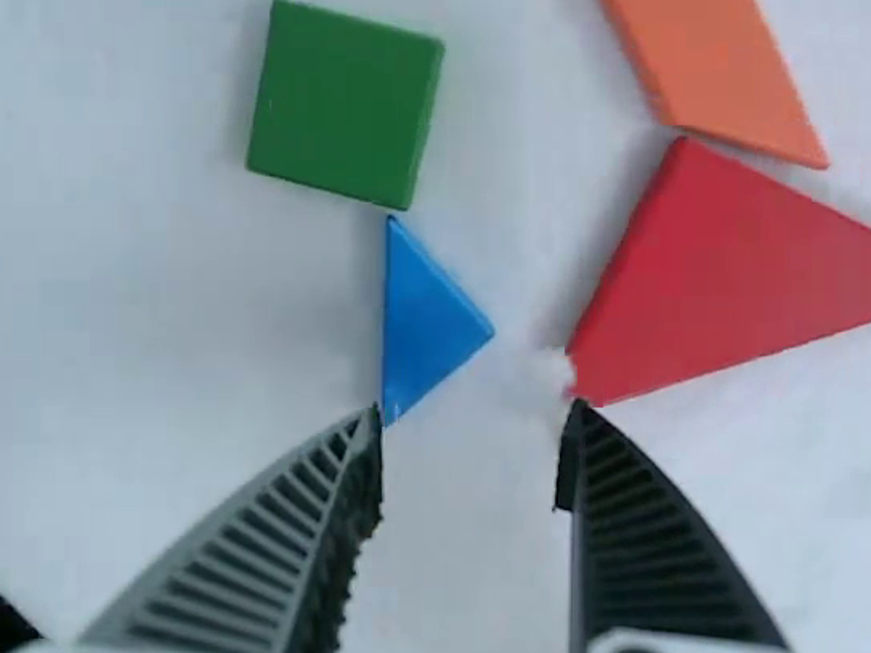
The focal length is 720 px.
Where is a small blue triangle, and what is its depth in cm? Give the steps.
Pixel: (424, 321)
Endpoints: (384, 320), (490, 323)
Size in the image = sqrt((490 - 384)^2 + (323 - 320)^2) = 106 px
Physical size: about 2.4 cm
Depth = focal length * physical size / size in the image = 720 * 2.4 / 106 = 16.3 cm
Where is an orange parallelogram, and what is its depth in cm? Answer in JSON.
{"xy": [696, 32], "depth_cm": 14.3}
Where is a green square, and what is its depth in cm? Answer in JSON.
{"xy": [344, 105], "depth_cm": 14.7}
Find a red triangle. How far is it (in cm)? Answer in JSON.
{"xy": [745, 281], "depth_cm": 15.1}
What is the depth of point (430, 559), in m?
0.179
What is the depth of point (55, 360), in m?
0.173
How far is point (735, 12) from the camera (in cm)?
14.2
